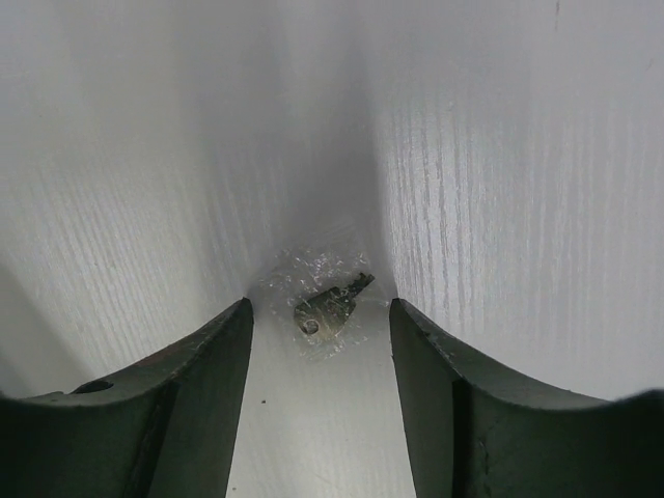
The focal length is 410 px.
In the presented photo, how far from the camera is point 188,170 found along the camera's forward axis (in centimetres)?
13.5

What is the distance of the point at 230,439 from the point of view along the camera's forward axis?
116mm

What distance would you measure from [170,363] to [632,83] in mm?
159

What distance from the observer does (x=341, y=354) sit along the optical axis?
6.25 inches

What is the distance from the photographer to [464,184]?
0.139m

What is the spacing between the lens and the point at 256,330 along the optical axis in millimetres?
154

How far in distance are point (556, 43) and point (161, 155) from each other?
0.429ft

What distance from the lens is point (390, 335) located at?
157 millimetres

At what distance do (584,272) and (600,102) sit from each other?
0.197 feet

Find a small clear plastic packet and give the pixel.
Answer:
[330,309]

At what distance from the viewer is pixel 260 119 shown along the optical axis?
0.130 metres

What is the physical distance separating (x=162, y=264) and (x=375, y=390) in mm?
96

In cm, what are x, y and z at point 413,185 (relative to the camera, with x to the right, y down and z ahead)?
(2.8, -2.3, 13.8)

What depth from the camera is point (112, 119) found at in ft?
0.423

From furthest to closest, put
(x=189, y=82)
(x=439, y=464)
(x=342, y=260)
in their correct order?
(x=342, y=260)
(x=189, y=82)
(x=439, y=464)

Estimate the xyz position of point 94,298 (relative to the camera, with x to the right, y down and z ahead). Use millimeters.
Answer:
(-87, 17, 148)

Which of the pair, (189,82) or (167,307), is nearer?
(189,82)

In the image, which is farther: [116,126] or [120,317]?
[120,317]
